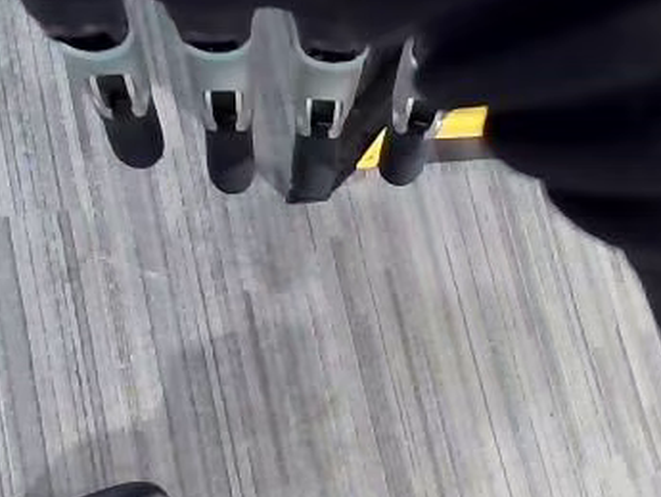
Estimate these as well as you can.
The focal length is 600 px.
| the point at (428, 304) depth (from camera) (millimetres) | 716 |
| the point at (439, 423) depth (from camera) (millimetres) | 685 |
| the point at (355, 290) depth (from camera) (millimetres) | 689 |
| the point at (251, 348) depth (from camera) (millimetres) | 629 |
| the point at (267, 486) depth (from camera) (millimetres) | 598 |
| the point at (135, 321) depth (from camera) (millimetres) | 594 |
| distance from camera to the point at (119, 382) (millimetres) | 575 |
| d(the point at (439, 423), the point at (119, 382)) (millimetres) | 364 |
